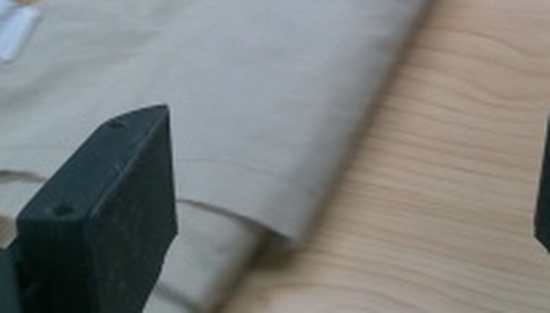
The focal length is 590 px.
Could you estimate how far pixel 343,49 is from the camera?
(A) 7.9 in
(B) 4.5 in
A
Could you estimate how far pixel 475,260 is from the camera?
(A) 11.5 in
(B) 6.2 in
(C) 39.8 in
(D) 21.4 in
B
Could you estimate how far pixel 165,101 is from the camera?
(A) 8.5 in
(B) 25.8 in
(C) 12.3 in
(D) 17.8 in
A
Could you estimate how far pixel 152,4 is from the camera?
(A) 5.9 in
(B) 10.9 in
B
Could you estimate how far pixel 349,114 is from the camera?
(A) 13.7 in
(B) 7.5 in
B
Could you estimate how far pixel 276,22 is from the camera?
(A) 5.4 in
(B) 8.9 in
B
